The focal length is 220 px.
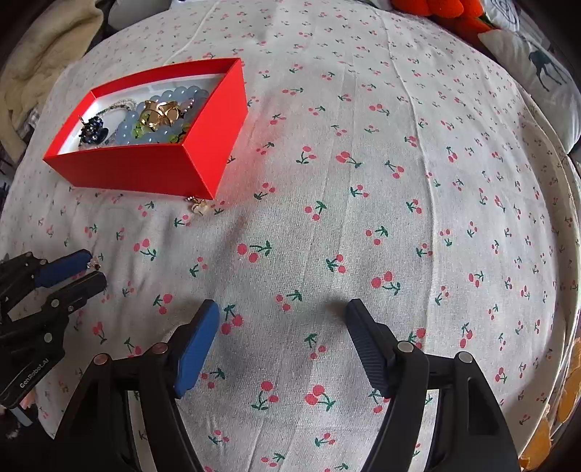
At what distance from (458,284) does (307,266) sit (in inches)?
4.17

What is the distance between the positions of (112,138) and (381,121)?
0.718 ft

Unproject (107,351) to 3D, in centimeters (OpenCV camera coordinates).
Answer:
(-12.2, 7.3, 10.5)

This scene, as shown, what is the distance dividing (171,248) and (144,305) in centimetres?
4.2

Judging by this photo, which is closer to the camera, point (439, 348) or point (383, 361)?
point (383, 361)

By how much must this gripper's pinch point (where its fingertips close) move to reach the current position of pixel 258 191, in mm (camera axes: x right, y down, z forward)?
(-18, -70, 7)

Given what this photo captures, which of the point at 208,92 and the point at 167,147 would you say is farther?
the point at 208,92

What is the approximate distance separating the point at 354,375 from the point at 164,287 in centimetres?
12.3

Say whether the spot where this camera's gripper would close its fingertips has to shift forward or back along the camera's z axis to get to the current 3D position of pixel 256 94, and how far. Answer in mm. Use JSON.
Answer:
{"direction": "forward", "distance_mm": 40}

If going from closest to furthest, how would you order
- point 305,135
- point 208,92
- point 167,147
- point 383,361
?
point 383,361 → point 167,147 → point 208,92 → point 305,135

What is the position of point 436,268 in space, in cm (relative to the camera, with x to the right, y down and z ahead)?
(9.7, 1.5, 11.9)

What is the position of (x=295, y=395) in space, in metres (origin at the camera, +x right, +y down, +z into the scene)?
(0.006, 0.079, 0.098)

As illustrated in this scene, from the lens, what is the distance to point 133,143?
0.111 metres

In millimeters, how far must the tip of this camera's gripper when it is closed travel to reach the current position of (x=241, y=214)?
62

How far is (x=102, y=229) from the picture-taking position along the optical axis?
0.443 ft

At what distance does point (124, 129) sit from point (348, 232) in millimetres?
174

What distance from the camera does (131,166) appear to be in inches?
4.32

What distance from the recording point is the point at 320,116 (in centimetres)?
15.8

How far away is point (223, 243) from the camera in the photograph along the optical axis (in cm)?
12.9

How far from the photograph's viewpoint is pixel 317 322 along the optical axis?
11.4cm

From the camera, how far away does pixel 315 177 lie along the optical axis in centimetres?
13.8

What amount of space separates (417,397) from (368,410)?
0.219 feet

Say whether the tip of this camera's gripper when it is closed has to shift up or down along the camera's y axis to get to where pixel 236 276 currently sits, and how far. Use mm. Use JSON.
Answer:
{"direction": "up", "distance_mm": 19}

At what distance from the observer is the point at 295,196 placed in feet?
0.438

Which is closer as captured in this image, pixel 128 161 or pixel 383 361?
pixel 383 361

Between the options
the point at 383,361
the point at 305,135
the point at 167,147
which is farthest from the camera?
the point at 305,135

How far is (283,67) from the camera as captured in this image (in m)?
0.173
